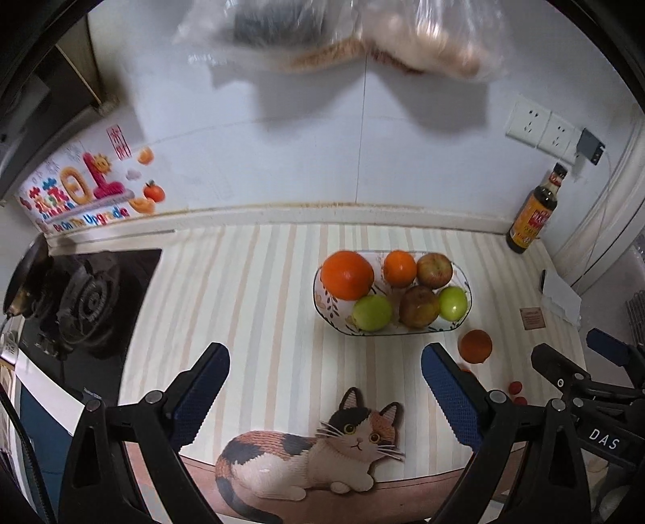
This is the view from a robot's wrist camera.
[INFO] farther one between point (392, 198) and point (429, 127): point (392, 198)
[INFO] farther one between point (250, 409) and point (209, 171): point (209, 171)
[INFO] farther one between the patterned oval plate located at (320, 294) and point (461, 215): point (461, 215)
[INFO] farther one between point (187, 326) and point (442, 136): point (187, 326)
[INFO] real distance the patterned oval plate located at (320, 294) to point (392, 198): 24.0 cm
